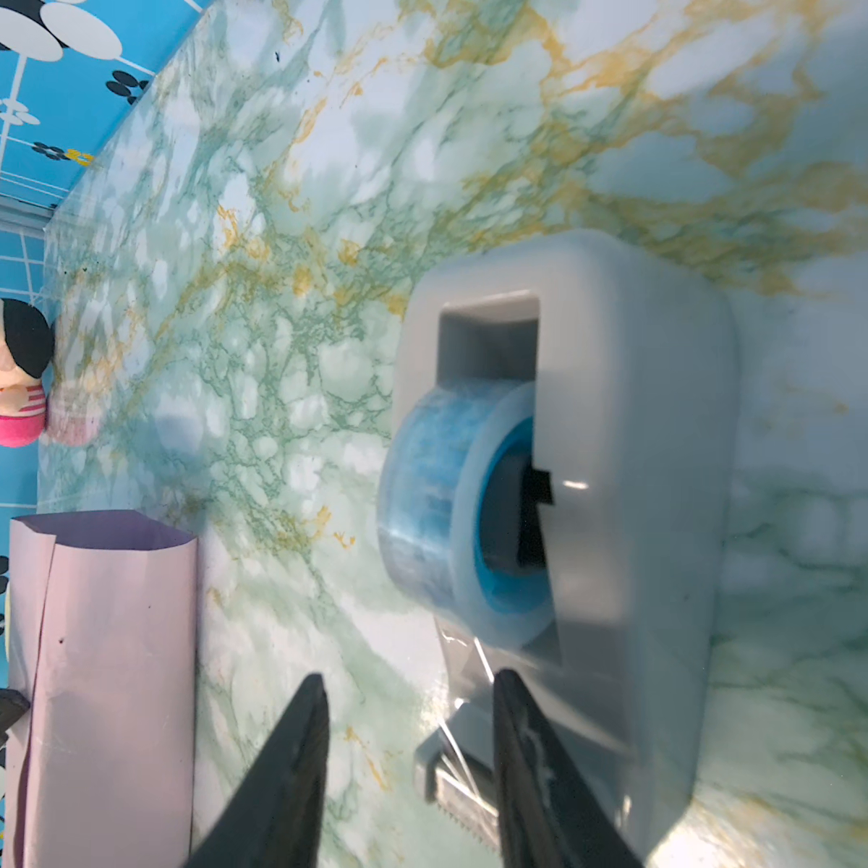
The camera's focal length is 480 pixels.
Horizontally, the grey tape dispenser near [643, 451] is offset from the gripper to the right.
